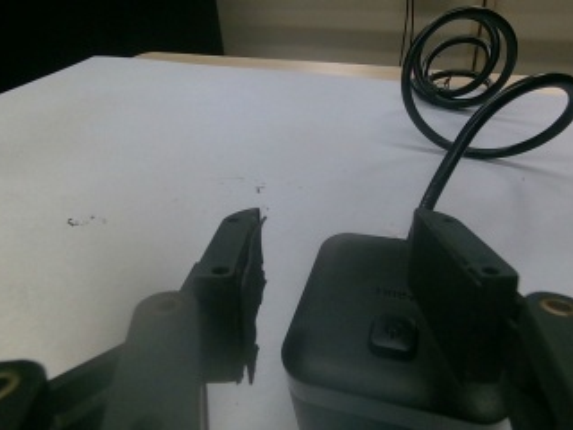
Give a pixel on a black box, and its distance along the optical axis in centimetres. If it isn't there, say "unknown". [371, 330], 10.5 cm
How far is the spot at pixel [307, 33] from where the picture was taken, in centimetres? From the lens, the spot at pixel [307, 33] is about 152.9 cm away.
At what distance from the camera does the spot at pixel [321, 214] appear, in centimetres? The spot at pixel [321, 214] appears at a camera distance of 24.2 cm.
